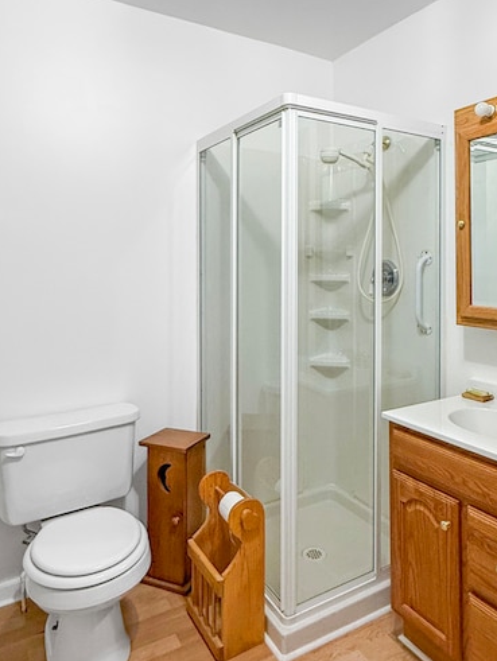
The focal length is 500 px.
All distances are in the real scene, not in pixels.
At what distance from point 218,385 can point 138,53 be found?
5.28 ft

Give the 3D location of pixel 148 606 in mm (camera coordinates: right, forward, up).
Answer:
(-387, 2264, -1088)

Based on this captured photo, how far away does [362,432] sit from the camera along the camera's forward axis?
7.09 ft

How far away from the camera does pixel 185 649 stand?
2.01 meters

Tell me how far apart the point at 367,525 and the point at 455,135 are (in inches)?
65.5

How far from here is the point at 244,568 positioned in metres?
1.93

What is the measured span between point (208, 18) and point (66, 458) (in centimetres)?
207

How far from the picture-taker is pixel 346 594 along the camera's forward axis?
2097 mm

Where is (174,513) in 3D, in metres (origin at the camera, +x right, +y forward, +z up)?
(-0.30, 2.30, -0.75)

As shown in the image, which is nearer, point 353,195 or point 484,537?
point 484,537

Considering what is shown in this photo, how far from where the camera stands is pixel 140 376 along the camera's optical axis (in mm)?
2432

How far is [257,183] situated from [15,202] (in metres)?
1.00

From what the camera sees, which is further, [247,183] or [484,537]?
[247,183]

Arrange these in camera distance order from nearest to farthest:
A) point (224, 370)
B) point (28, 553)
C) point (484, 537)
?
point (484, 537)
point (28, 553)
point (224, 370)

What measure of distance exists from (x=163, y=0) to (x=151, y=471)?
211cm

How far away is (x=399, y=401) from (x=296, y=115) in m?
1.28

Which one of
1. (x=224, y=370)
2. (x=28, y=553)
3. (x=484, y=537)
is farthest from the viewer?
(x=224, y=370)

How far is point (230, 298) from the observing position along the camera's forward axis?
88.3 inches

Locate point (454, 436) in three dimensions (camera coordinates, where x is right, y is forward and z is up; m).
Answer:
(0.65, 1.58, -0.32)

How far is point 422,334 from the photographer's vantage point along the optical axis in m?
2.19

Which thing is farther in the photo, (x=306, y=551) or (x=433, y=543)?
(x=306, y=551)

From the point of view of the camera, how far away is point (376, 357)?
2095 millimetres

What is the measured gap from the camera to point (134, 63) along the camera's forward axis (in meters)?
2.21
